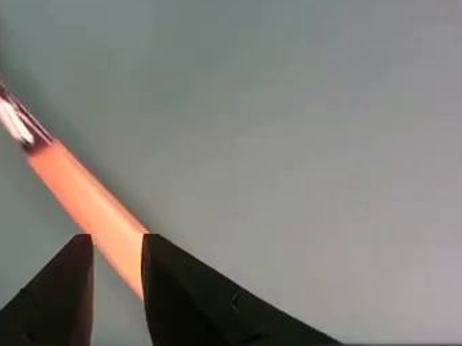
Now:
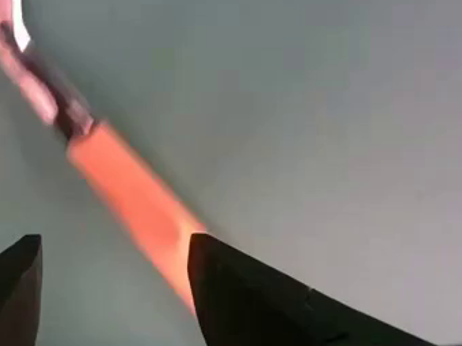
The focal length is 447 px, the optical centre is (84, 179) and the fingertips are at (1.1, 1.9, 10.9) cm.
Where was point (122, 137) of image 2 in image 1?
[72, 152]
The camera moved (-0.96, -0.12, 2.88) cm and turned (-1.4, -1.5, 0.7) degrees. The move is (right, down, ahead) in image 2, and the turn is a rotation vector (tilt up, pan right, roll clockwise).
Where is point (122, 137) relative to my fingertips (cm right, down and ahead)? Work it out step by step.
Match in image 1: (72, 152)
Lens distortion: small
Without the rotation = (72, 152) rotated by (1.4, 1.5, -0.7) degrees = (83, 141)
Disparity in x = 83 − 122 = -39 px
Pixels from centre = 83 − 84 = -1 px
Depth = (focal length × move right − pixels from centre × move ahead) ÷ disparity = (447 × (-0.96) − (-1) × 2.88) ÷ (-39) = (-429.12 − (-2.88)) ÷ (-39) = -426.24 ÷ (-39) = 10.9 cm
Right of the camera = (x − centre x) × depth ÷ focal length = (122 − 84) × 10.9 ÷ 447 = 0.9 cm
Down from the camera = (y − centre y) × depth ÷ focal length = (137 − 179) × 10.9 ÷ 447 = -1.0 cm
Offset = (right, down, depth) − fingertips = (0.9, -1.0, 10.9) − (1.1, 1.9, 10.9) = (-0.2, -2.9, 0.0) cm
Is that point where the fingertips would close? no
